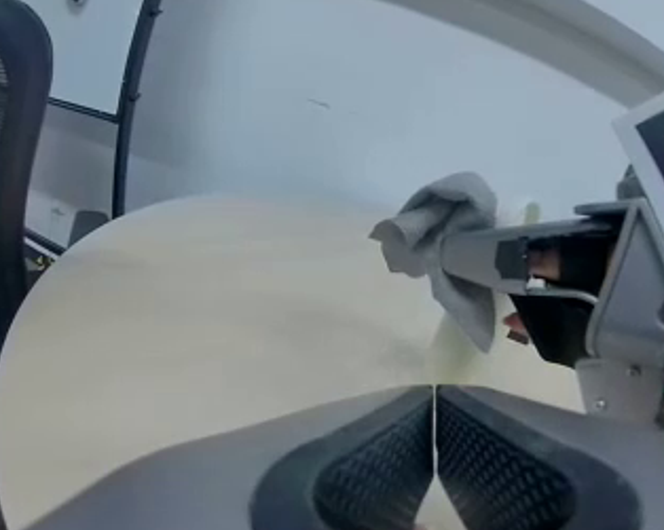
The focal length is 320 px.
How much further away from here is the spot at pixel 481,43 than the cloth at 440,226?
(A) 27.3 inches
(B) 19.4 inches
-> B
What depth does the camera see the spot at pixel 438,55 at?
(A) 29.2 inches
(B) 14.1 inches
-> A
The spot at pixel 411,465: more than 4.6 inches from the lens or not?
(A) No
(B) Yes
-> A
